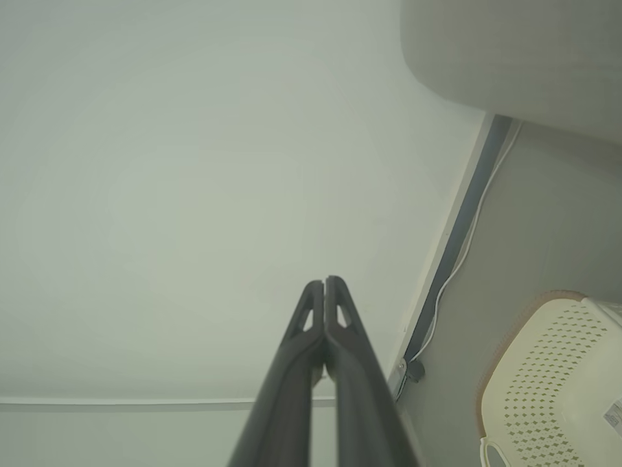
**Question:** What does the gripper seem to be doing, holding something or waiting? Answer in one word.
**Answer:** Waiting

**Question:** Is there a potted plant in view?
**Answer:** No

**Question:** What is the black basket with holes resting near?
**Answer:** The basket is cream, not black

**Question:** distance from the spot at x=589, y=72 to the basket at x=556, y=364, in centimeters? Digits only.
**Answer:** 48.4

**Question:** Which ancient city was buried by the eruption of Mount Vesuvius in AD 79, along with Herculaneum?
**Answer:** Pompeii

